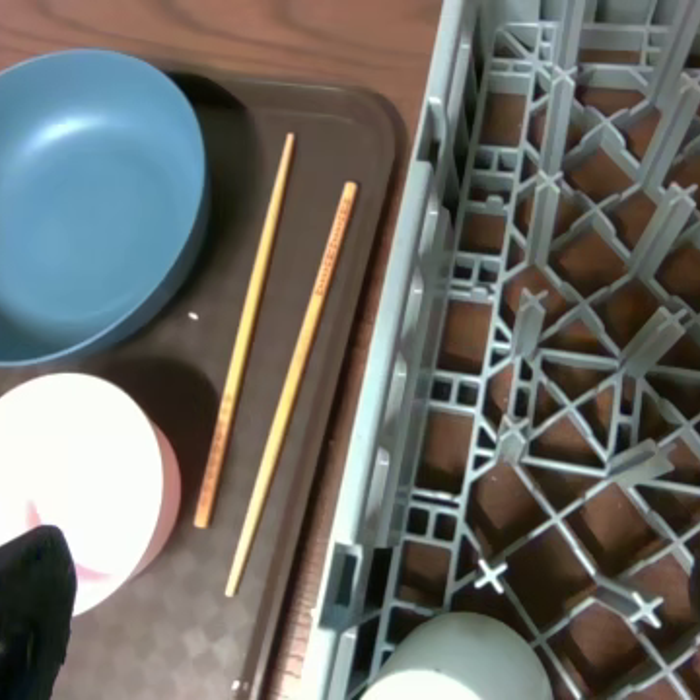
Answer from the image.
Operator: Tell me which way, left or right, the TCP should go for the chopstick at <273, 448>.
A) right B) left
Robot: B
Operator: how far forward must the claw go to be level with the chopstick at <273, 448>
A) 0.106 metres B) 0.213 metres
Robot: B
